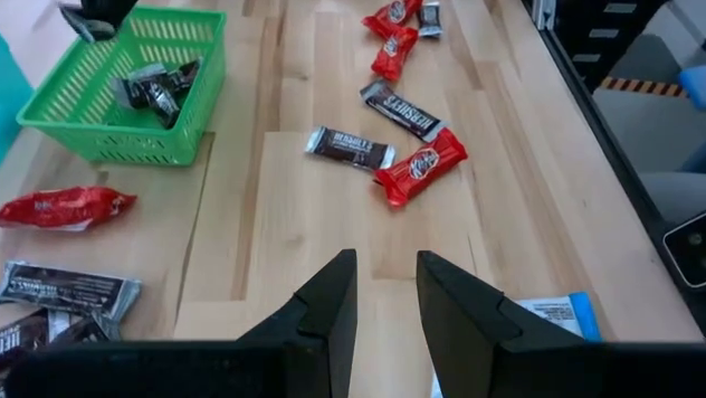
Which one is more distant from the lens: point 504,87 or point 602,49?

point 602,49

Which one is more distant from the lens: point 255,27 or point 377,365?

point 255,27

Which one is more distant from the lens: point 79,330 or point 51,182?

point 51,182

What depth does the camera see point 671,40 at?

roughly 1943 mm

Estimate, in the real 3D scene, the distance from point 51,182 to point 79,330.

roughly 143 mm

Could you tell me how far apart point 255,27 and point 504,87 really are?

roughly 286 mm

